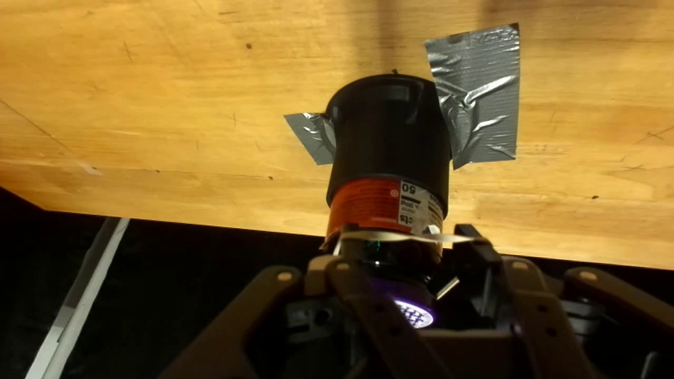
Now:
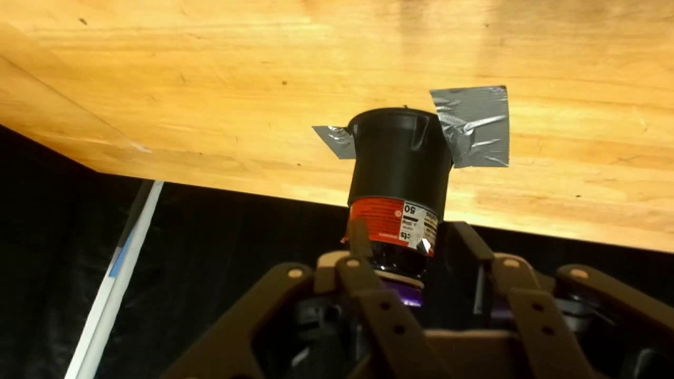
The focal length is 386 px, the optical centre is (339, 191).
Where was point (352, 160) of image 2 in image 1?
[332, 165]
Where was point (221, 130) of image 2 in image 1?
[179, 131]
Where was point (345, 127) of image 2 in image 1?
[323, 113]
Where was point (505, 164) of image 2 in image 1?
[512, 155]
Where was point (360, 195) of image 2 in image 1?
[345, 178]
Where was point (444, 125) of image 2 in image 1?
[441, 95]
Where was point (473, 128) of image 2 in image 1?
[475, 100]
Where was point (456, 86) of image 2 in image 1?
[458, 30]
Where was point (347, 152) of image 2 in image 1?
[326, 154]
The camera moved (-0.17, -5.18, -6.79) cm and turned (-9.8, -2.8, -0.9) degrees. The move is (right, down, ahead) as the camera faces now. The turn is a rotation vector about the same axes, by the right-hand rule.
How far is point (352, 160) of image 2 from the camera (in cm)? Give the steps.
In image 1: (332, 165)
Lens distortion: small
Corrected for the turn = (332, 165) rotated by (9.8, 2.8, 0.9) degrees = (352, 97)
Disparity in y = 97 - 160 = -63 px
Pixels from centre = 97 - 191 = -94 px
Depth = (focal length * move down - pixels from centre * move ahead) / disparity = (386 * (-5.18) - (-94) * (-6.79)) / (-63) = (-1999.48 - 638.26) / (-63) = -2637.74 / (-63) = 41.9 cm
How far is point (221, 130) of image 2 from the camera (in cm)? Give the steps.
In image 1: (179, 131)
Lens distortion: small
Corrected for the turn = (179, 131) rotated by (9.8, 2.8, 0.9) degrees = (196, 60)
Disparity in y = 60 - 130 = -70 px
Pixels from centre = 60 - 191 = -131 px
Depth = (focal length * move down - pixels from centre * move ahead) / disparity = (386 * (-5.18) - (-131) * (-6.79)) / (-70) = (-1999.48 - 889.49) / (-70) = -2888.97 / (-70) = 41.3 cm
